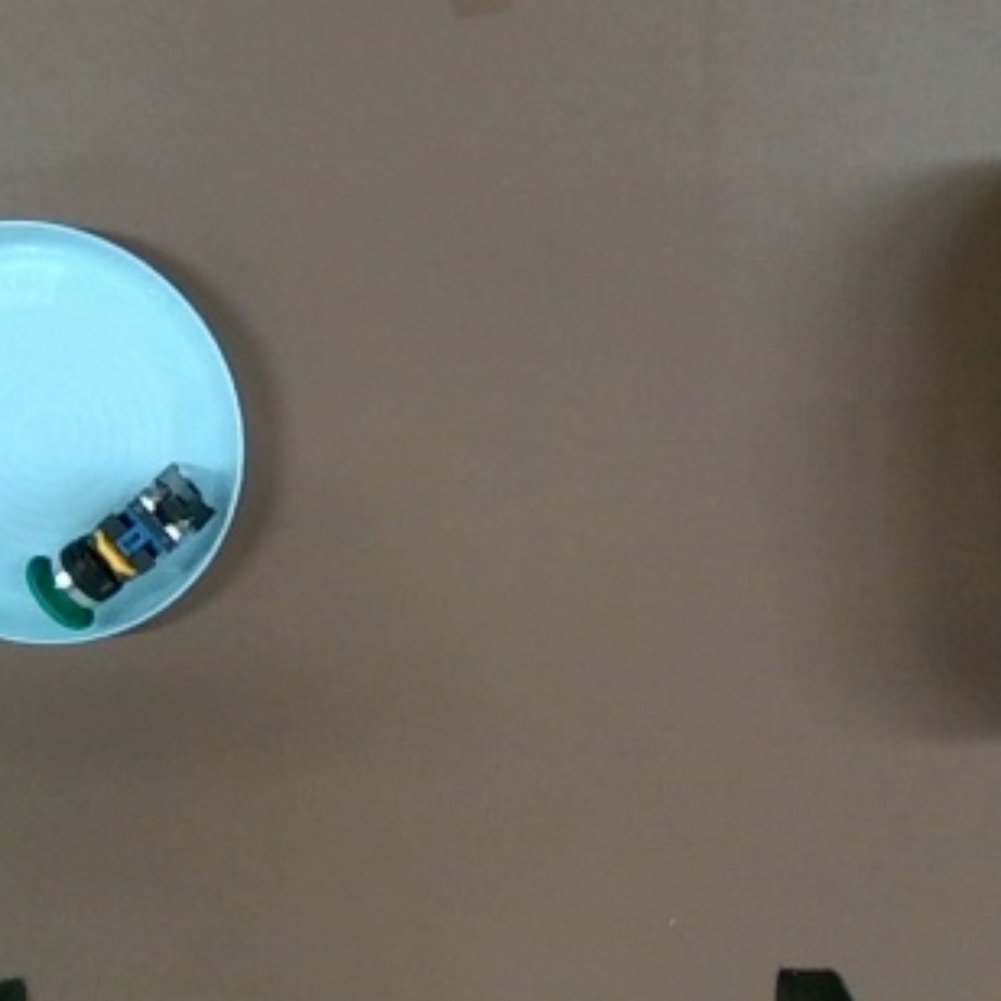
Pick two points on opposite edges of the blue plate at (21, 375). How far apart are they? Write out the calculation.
Actual size ~ 18.4 cm
Edge pixels: (32, 222), (32, 641)
Size in pixels = 641 - 222 = 419 px
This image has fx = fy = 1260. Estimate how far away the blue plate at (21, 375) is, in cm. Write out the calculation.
Distance = focal length * actual size / size in pixels = 1260 * 18.4 / 419 = 55.3 cm
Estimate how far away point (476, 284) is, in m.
0.540
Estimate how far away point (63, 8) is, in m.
0.523
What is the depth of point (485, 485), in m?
0.559
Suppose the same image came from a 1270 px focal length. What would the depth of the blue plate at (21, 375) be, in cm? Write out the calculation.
Distance = focal length * actual size / size in pixels = 1270 * 18.4 / 419 = 55.8 cm
